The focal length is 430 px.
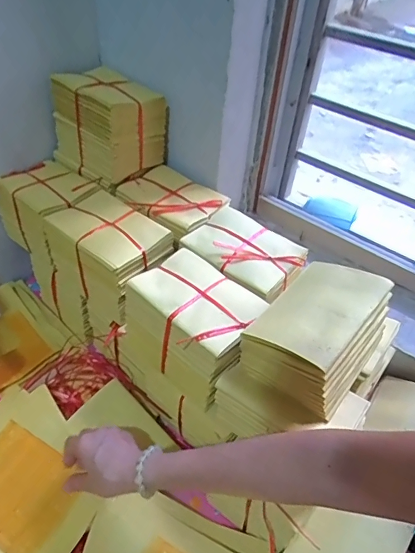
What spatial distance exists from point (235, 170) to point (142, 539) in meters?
0.631

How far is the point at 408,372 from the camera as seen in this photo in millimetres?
672

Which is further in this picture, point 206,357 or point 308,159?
point 308,159

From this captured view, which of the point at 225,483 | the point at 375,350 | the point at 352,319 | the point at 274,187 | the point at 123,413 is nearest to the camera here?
the point at 225,483

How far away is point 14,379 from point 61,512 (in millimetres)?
250

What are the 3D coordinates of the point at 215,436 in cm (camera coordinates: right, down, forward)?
(1.0, 21.7, 58.6)

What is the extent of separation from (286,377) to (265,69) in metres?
0.516

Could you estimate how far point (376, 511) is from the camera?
35.9 centimetres

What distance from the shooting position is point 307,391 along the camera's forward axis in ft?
1.603

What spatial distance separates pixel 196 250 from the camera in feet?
2.090

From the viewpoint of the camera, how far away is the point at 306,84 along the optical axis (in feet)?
2.754

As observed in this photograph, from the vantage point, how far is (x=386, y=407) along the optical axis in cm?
65.7

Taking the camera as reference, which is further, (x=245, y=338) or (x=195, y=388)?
(x=195, y=388)

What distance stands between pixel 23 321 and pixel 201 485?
0.524 m

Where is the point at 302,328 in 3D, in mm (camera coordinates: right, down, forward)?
(106, 58, 483)

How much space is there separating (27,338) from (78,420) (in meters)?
0.232

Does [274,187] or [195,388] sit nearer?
[195,388]

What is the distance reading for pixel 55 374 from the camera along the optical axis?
2.422 feet

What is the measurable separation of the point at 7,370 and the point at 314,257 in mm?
595

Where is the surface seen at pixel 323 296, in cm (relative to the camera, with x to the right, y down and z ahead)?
(13.9, 2.4, 51.9)

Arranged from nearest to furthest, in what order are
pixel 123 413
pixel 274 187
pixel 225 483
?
pixel 225 483 < pixel 123 413 < pixel 274 187

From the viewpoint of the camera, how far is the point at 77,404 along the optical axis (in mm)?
693

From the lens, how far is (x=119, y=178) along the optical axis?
742 millimetres
